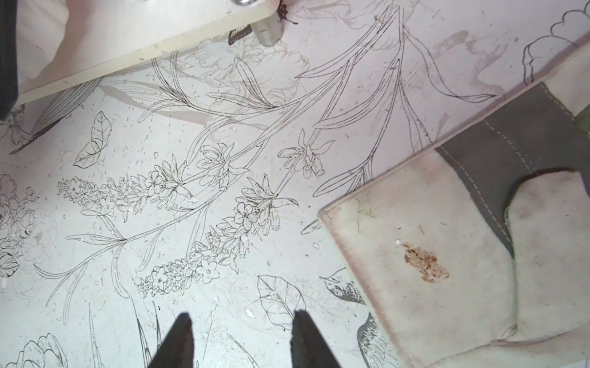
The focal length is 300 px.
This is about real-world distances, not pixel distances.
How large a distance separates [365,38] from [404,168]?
10.3cm

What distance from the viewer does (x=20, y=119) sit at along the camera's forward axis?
32.5 centimetres

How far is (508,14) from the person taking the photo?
0.766 feet

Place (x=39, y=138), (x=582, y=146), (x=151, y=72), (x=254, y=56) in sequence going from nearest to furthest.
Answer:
1. (x=582, y=146)
2. (x=254, y=56)
3. (x=151, y=72)
4. (x=39, y=138)

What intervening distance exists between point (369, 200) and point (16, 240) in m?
0.40

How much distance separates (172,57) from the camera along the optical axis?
0.940 feet

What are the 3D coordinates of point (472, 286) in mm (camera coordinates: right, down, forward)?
(110, 60, 223)

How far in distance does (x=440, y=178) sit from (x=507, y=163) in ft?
0.12

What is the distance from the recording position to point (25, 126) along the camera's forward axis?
1.057 ft

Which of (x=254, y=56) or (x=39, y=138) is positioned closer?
(x=254, y=56)

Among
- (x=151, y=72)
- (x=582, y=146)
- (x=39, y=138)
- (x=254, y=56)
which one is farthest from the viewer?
(x=39, y=138)

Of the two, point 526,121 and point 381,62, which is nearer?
point 526,121

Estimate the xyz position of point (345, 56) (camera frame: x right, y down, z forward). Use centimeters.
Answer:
(3.9, -9.9, 25.3)

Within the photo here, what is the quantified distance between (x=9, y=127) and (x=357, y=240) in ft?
1.45

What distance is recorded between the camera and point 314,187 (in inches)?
9.83

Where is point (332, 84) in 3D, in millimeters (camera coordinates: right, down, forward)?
(29, -78, 253)

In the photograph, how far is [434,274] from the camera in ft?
0.75

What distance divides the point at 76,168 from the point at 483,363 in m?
0.39

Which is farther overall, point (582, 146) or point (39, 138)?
point (39, 138)

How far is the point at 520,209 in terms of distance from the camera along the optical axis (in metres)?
0.22

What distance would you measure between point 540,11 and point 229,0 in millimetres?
213

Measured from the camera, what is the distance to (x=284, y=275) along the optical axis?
0.816 feet

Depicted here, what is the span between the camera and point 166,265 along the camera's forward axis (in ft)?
0.88
